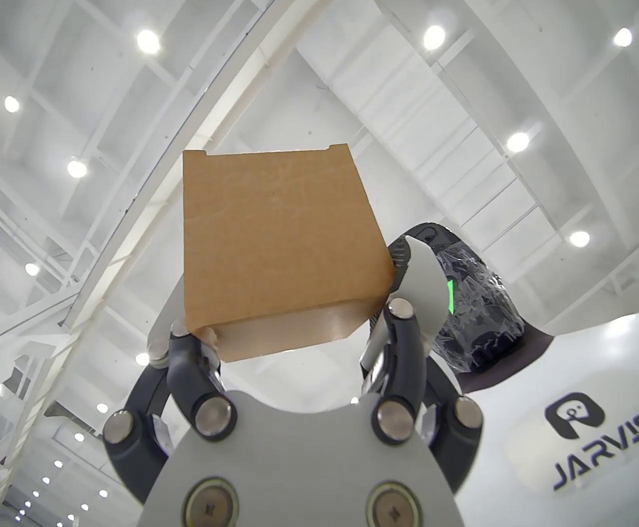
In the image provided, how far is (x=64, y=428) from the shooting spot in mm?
6136

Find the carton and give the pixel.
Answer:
(274,250)

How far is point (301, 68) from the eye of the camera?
3499 millimetres

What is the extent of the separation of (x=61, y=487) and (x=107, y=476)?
1.862 meters

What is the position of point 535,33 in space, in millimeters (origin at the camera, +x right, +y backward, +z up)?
(3057, -2668, 2936)

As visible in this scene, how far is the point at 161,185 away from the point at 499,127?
4.921 m

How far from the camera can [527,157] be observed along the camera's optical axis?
10.608 feet

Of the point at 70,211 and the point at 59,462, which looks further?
the point at 59,462

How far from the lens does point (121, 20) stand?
3081 mm

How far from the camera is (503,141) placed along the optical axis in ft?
10.670

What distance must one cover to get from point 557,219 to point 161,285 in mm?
7031

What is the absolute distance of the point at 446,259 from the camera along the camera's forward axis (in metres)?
0.315

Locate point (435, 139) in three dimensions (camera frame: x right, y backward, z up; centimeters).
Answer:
(184.4, -329.5, 165.3)

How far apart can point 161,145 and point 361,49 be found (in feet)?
10.642

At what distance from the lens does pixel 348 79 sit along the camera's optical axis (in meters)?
3.241

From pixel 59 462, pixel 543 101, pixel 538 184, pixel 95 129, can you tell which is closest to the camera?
pixel 543 101

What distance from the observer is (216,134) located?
11.361 ft

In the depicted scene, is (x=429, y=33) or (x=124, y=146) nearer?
(x=429, y=33)
